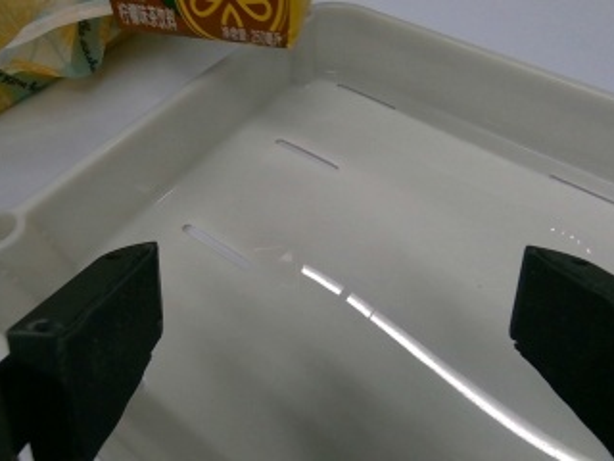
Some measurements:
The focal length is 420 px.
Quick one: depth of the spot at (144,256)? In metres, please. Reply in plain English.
The range from the camera to the spot at (144,256) is 0.085 m.
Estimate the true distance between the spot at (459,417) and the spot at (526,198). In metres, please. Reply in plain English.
From the spot at (459,417) to the spot at (526,198) it is 0.102 m.
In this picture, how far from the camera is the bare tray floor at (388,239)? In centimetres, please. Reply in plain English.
The bare tray floor at (388,239) has a depth from the camera of 17.2 cm.
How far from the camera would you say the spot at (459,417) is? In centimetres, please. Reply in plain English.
The range from the camera to the spot at (459,417) is 13.4 cm.
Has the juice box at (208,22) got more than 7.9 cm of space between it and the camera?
Yep
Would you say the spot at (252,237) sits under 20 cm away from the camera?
Yep
